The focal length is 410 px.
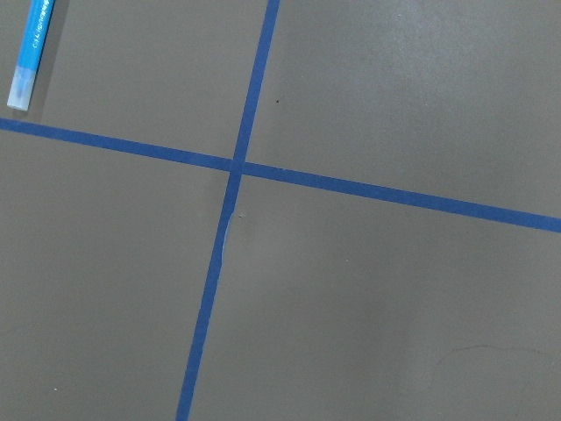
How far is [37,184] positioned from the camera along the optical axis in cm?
34.1

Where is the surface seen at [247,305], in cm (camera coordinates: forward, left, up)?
(31.0, 2.4, -7.3)

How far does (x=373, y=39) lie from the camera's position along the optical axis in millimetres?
316

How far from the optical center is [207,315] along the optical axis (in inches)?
12.33

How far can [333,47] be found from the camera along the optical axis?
319mm

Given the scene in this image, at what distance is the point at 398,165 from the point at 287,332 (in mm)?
151

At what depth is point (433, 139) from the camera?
303 mm

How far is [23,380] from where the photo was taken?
1.073ft

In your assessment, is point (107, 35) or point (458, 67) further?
point (107, 35)

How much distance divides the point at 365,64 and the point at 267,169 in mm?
111

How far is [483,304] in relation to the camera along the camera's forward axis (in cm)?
28.9

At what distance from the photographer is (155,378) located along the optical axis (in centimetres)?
31.4

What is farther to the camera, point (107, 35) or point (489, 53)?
point (107, 35)

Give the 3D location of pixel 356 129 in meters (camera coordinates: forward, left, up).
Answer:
(0.311, -0.059, 0.062)

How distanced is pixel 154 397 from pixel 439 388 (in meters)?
0.212

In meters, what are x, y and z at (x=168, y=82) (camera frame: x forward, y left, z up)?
(0.334, 0.091, 0.105)

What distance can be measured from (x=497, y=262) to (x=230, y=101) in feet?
0.768

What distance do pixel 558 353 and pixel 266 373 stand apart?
20.6cm

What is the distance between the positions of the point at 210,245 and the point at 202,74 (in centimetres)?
13.9

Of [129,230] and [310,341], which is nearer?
[310,341]

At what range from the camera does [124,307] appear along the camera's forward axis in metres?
0.322
